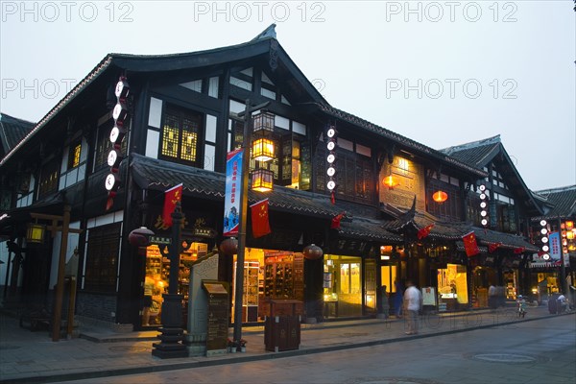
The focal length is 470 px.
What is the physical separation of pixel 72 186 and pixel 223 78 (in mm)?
8136

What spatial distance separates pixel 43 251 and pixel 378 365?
18.4 metres

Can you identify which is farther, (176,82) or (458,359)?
(176,82)

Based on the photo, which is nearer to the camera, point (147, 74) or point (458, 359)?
point (458, 359)

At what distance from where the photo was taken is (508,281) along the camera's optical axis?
3681 centimetres

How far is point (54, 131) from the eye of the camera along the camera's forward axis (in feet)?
70.5

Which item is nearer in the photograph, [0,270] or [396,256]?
[396,256]

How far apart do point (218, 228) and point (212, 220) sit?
1.24 feet

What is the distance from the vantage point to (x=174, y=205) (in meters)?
13.8

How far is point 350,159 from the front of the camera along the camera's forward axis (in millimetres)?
22859

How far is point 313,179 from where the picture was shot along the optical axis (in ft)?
67.5

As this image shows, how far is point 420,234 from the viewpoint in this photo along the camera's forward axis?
2234 cm

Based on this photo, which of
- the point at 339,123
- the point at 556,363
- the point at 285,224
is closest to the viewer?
the point at 556,363

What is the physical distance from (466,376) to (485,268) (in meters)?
25.2

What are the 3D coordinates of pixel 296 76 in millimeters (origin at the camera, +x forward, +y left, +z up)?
(19828, -345, 4897)

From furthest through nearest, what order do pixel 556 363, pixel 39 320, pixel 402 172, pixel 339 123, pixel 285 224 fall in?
1. pixel 402 172
2. pixel 339 123
3. pixel 285 224
4. pixel 39 320
5. pixel 556 363

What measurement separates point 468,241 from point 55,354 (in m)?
20.2

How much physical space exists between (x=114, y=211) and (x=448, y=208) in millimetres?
21229

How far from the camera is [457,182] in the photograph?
1228 inches

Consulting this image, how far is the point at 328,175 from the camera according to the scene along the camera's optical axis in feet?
68.1

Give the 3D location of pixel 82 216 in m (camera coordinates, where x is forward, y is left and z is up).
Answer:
(18.38, 8.08, -0.96)

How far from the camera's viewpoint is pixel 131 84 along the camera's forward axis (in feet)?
52.2

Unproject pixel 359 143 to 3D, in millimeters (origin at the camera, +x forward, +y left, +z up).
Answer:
(23562, -3598, 2439)
